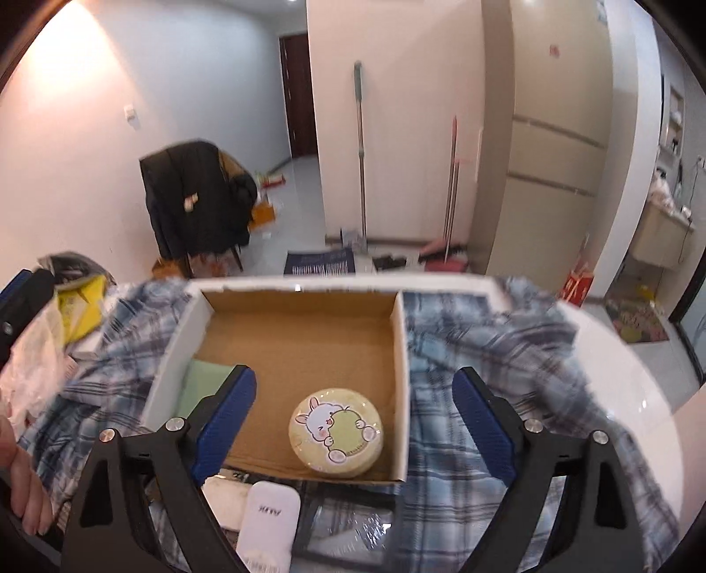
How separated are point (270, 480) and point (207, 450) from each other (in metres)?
0.172

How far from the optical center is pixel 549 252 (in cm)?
108.6

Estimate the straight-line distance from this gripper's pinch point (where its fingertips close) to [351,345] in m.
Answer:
0.155

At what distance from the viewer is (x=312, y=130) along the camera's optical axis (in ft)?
11.809

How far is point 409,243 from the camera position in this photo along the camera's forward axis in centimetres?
173.7

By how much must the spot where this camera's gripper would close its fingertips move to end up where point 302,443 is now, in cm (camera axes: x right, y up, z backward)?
(-3.8, -7.3, -4.6)

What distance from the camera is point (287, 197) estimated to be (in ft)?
8.651

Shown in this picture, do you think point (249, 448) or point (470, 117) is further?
point (470, 117)

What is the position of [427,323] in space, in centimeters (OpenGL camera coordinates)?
(8.9, -3.4, -31.1)

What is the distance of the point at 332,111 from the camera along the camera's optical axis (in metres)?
1.263

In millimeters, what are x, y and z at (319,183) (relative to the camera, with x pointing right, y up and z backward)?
(-367, 1267, -2900)

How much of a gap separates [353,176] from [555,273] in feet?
4.208

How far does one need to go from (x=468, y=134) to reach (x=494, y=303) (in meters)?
1.324

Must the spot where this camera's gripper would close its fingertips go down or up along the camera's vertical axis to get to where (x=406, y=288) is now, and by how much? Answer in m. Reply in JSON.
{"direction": "up", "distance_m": 0.044}

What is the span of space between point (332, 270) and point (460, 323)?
1355 mm

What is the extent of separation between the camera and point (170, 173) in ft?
3.468

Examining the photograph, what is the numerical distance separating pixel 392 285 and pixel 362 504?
0.922 feet

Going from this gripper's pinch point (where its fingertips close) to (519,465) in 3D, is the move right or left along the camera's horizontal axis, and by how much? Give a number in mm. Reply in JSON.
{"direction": "right", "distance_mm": 45}

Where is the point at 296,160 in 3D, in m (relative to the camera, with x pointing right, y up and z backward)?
(-0.884, 2.151, -3.916)

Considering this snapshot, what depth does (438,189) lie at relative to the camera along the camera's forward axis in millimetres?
1458

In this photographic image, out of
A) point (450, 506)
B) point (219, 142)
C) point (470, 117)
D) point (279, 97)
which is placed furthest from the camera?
point (279, 97)

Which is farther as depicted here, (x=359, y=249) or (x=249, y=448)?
(x=359, y=249)

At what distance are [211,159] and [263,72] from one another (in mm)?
2733

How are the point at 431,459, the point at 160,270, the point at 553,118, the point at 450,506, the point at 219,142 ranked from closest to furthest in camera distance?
the point at 450,506 → the point at 431,459 → the point at 553,118 → the point at 160,270 → the point at 219,142

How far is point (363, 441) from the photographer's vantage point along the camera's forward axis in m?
0.173

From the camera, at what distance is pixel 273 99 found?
118.00 inches
